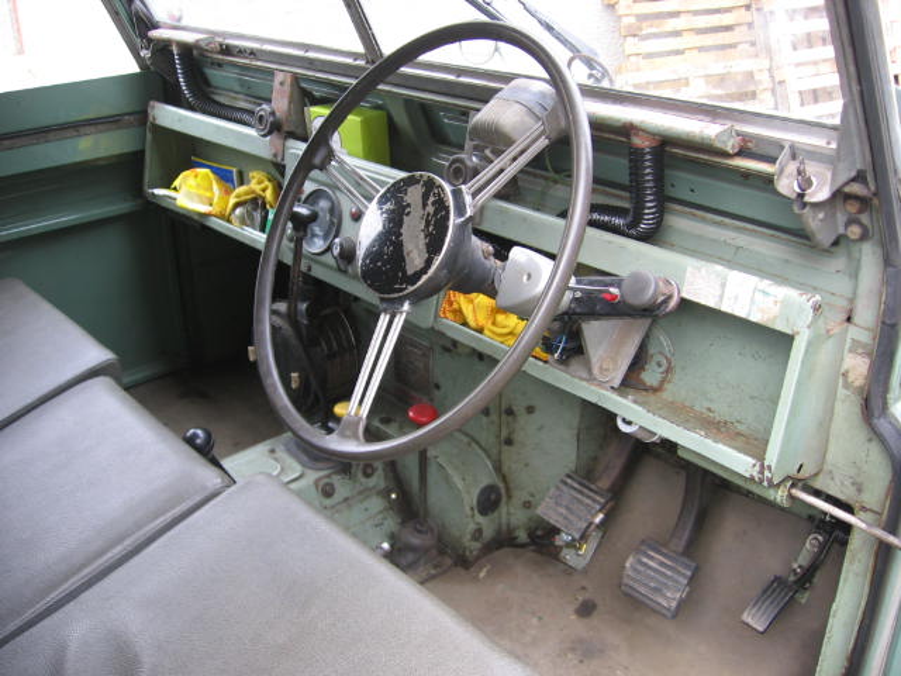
Q: Along its longest axis, how long is the steering wheel rim?
a) 0.1m b) 0.2m c) 0.5m
A: c)
Q: Would you say the black corrugated hose at [638, 193] or the steering wheel rim is farther from the camera?
a) the steering wheel rim b) the black corrugated hose
A: b)
